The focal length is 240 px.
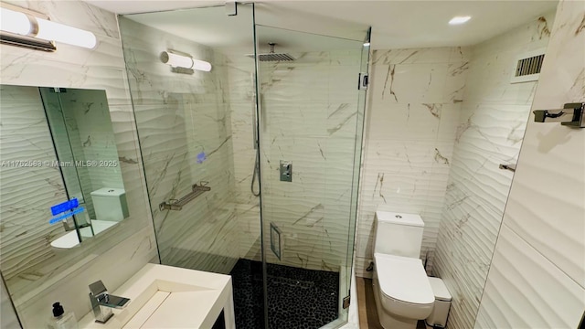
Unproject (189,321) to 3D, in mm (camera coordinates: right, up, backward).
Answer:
(-509, -776, -1168)

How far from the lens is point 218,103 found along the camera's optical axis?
2092 millimetres

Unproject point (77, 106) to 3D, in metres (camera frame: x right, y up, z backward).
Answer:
(-0.95, 0.26, -1.05)

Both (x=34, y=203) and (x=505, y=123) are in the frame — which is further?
(x=505, y=123)

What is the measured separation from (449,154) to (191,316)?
2.28m

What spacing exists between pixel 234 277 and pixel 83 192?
1650 millimetres

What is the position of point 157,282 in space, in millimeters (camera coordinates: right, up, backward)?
(-794, -697, -1389)

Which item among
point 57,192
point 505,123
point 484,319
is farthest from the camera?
point 505,123

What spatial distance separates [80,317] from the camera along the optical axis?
112cm

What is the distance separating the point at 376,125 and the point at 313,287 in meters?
1.66

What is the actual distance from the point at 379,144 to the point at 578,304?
1.79 meters

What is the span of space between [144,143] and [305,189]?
4.63 ft

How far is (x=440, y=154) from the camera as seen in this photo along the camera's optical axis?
2123 millimetres

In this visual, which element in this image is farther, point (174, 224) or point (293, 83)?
point (293, 83)

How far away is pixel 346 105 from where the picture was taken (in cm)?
205

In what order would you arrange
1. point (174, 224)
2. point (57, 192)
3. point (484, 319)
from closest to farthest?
point (484, 319), point (57, 192), point (174, 224)

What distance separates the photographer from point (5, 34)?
80 centimetres

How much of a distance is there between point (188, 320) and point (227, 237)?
4.14 feet

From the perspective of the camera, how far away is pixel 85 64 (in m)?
1.08

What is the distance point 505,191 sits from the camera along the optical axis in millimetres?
1336

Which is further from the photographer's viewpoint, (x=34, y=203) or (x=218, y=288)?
(x=218, y=288)

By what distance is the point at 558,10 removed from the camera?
605 mm

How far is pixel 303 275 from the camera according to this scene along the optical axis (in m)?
2.43
